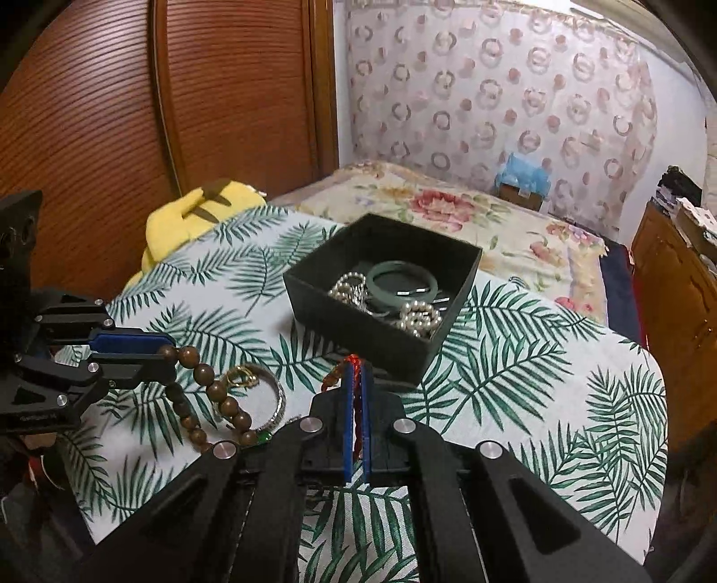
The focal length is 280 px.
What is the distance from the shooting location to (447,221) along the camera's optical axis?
3.193 feet

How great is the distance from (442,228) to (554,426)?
2.844ft

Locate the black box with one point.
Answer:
(453, 296)

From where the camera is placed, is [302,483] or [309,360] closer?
[302,483]

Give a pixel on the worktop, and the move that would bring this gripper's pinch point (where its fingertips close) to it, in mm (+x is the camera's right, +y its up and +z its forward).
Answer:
(538, 359), offset (164, -15, 79)

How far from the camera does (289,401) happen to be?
199 mm

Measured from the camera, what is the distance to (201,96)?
2.040 ft

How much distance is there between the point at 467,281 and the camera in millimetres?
203

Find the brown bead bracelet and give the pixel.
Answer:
(211, 389)

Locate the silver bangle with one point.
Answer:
[281,402]

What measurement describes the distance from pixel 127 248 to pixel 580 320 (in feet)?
3.654

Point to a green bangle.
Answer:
(401, 279)

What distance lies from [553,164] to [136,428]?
2.203m

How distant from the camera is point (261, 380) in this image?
212 millimetres

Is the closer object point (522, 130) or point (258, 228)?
point (258, 228)

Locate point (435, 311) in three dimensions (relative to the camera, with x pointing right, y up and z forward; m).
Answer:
(0.069, -0.008, 0.238)

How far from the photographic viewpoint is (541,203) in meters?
1.407

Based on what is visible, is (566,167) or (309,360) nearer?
(309,360)

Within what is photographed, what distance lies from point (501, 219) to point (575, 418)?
3.388ft

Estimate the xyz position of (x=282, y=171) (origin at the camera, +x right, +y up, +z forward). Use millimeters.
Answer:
(-334, 589, 1117)

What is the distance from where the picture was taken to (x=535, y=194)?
1414 mm

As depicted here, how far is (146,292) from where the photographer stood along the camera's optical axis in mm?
303
